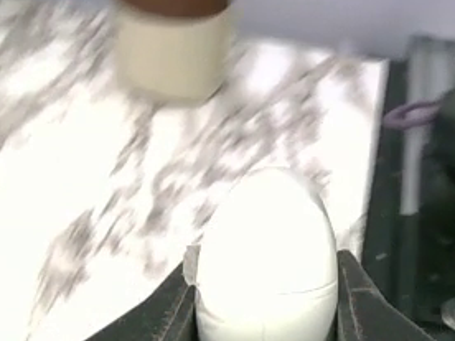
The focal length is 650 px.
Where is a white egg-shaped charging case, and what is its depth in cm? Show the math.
Position in the image: (266, 279)
Endpoints: (198, 289), (337, 289)
Size in the image = 337 − 198 = 139 px
Real size ≈ 2.2 cm
Distance from the camera = focal length × real size / size in the image = 650 × 2.2 / 139 = 10.3 cm
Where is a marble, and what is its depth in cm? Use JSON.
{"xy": [17, 200], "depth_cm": 49.0}
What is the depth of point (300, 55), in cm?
69.7
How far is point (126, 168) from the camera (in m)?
0.53
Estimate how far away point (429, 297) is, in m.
0.46
